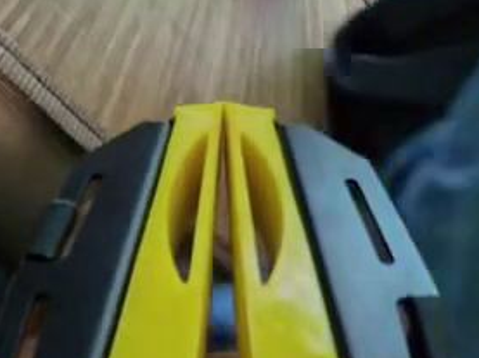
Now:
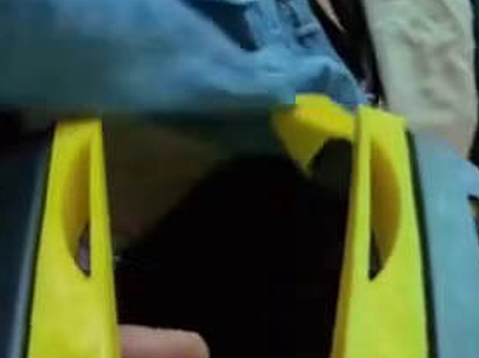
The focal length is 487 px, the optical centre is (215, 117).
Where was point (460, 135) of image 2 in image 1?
out of view
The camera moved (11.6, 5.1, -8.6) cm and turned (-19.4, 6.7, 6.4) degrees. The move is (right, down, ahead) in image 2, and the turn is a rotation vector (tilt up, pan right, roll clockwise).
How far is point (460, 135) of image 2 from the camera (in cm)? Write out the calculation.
In image 1: out of view, so can't triangulate
Depth by eye ≈ 105.4 cm
